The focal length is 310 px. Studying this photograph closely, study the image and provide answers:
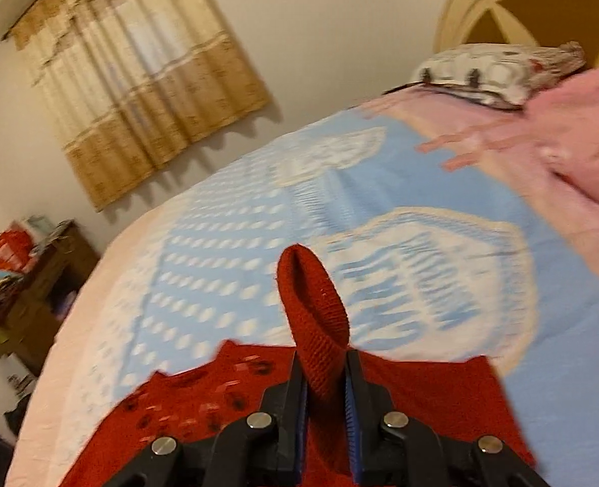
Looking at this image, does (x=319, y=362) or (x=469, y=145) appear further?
(x=469, y=145)

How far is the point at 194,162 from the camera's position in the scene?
2028mm

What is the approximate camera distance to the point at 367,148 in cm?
76.3

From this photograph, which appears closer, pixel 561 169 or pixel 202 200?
pixel 561 169

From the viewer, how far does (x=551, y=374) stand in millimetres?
190

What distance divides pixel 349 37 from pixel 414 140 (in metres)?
1.476

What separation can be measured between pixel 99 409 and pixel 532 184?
2.853ft

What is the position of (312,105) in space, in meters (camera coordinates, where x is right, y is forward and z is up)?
(0.073, 1.917, 0.915)

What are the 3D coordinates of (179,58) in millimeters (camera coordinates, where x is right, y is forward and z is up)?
(-770, 1613, 1185)

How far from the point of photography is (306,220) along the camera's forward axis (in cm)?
60.5

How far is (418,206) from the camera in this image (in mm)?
481

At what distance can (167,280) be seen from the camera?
69.4 centimetres

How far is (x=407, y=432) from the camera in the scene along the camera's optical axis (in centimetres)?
6.3

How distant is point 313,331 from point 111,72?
226.7 centimetres

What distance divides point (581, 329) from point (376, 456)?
0.296 m

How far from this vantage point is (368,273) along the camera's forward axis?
41.6 centimetres

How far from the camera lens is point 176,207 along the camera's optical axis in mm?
1170

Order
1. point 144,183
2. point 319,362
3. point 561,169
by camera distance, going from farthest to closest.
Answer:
point 144,183 → point 561,169 → point 319,362

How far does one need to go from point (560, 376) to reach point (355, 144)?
2.493 feet

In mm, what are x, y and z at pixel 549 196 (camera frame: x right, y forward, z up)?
(371, 351, 84)

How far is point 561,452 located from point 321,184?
2.177ft

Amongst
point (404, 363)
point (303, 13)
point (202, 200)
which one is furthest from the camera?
point (303, 13)

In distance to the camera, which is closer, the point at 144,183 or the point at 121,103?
the point at 121,103
